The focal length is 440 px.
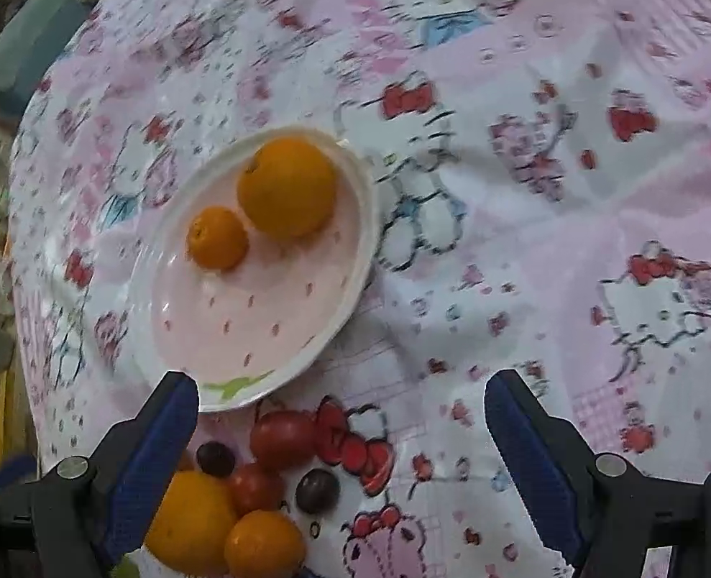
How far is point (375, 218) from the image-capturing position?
22.9 cm

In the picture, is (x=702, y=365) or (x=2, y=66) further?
(x=2, y=66)

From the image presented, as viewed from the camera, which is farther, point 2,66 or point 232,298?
point 2,66

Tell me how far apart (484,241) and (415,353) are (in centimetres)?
6.6

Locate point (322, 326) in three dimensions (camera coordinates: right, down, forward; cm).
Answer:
(-1.8, 2.0, 23.8)

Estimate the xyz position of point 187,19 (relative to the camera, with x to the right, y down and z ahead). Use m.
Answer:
(-0.194, -0.310, 0.419)

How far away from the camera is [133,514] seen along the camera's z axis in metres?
0.071

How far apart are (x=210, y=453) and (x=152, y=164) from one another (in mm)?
276

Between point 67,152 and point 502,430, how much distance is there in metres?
0.561

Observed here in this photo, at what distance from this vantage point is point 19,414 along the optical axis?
1.179 m

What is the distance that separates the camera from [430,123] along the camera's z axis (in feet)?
0.798

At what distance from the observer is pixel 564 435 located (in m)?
0.083

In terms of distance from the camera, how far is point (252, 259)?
29.4 centimetres

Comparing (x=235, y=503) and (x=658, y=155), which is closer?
(x=658, y=155)

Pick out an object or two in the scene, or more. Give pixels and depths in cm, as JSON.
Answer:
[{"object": "patterned cloth", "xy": [611, 142], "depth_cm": 19.5}]

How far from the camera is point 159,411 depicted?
3.62 inches

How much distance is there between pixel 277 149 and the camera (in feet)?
0.821
